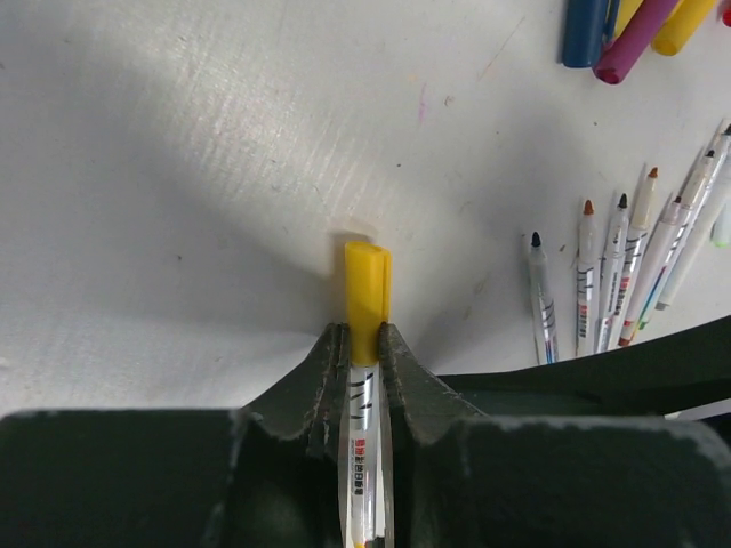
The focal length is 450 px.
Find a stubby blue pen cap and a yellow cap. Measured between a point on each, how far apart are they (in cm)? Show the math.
Stubby blue pen cap: pixel (583, 31), depth ≈ 14.1 cm
Yellow cap: pixel (367, 259), depth ≈ 13.1 cm
Difference across the image ≈ 10.0 cm
Depth difference = 14.1 - 13.1 = 1.0 cm
Total distance = √(difference across the image² + depth difference²) = √(10.0² + 1.0²) = 10.0 cm
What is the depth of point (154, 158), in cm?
9.7
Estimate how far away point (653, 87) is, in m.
0.19
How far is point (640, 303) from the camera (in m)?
0.28
